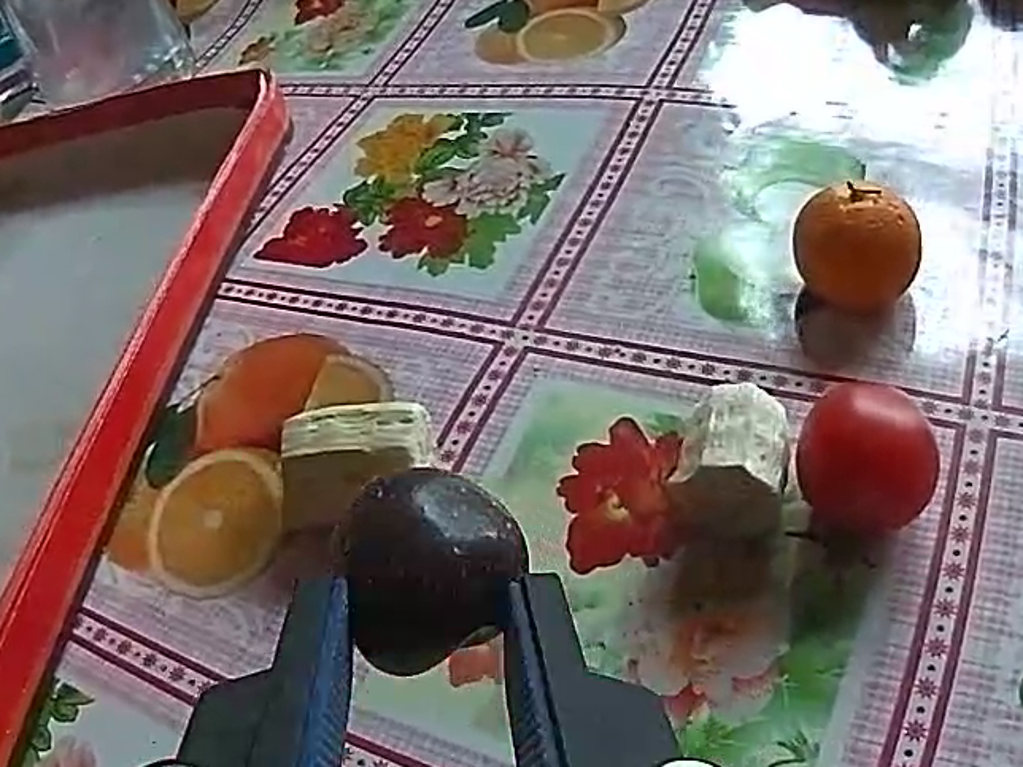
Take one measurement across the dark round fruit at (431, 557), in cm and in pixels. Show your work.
Actual span ≈ 2.5 cm
Endpoints: (414, 469), (451, 652)
Span in pixels = √((451 − 414)² + (652 − 469)²) = 187 px
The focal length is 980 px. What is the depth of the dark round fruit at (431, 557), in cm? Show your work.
Distance = focal length × actual span / span in pixels = 980 × 2.5 / 187 = 13.1 cm
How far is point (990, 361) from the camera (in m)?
0.214
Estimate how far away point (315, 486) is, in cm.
22.6
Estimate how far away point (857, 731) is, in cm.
16.3
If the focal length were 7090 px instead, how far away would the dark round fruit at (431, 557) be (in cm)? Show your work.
Distance = focal length × actual span / span in pixels = 7090 × 2.5 / 187 = 94.8 cm
